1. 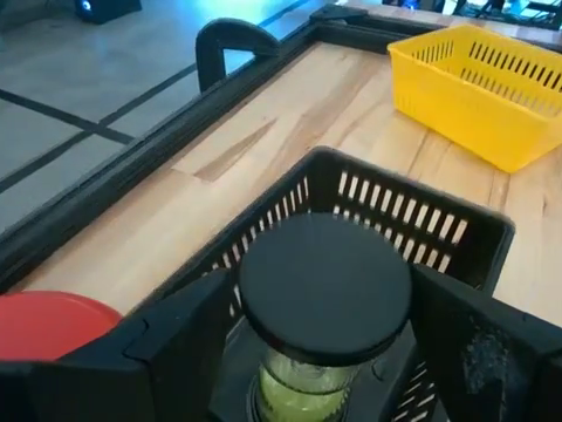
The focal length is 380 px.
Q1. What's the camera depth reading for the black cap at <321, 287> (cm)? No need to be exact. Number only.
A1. 10

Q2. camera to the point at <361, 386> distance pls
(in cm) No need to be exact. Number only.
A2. 17

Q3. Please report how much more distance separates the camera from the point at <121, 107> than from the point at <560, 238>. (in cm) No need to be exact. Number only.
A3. 188

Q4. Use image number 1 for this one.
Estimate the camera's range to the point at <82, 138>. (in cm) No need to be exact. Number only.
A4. 190

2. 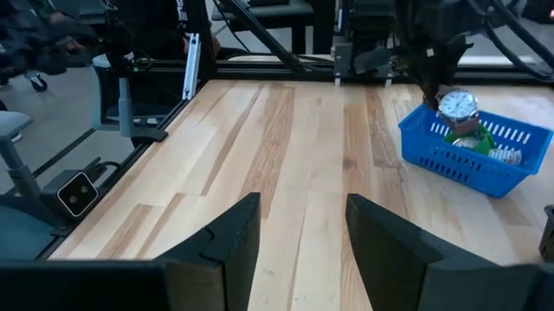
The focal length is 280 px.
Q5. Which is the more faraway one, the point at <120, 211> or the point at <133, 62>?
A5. point at <133, 62>

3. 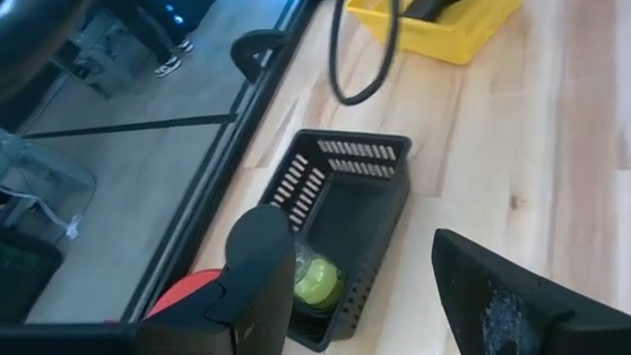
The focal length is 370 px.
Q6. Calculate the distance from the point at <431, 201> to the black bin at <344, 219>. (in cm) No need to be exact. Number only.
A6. 8

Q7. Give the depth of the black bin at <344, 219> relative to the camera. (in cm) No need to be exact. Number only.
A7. 32

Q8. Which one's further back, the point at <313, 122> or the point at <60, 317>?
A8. point at <60, 317>

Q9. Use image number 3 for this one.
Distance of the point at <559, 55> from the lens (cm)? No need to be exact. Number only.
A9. 29

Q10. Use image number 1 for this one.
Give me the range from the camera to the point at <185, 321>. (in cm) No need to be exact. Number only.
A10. 7

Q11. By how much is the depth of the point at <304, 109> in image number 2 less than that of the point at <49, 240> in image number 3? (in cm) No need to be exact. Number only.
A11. 210

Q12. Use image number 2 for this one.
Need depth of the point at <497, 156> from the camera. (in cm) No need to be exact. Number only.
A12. 36

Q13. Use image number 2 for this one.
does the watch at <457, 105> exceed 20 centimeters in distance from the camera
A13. Yep.

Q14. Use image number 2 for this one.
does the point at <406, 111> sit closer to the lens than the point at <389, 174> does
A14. Nope.

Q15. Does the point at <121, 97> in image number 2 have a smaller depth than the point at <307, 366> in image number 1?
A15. Nope.

